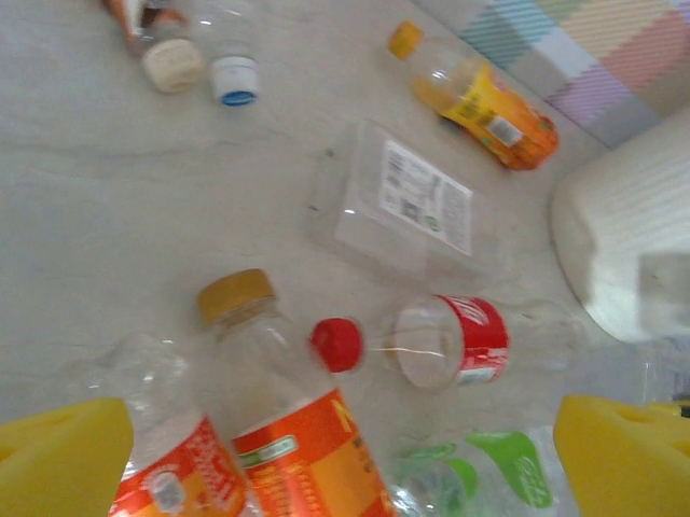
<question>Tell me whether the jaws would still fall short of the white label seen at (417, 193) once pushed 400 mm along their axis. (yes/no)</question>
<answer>No.</answer>
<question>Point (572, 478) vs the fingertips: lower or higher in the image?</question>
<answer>Lower.</answer>
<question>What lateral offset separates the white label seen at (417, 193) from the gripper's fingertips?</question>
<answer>Right 2.2 in.</answer>
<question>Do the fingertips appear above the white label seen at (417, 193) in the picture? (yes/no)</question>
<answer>No.</answer>
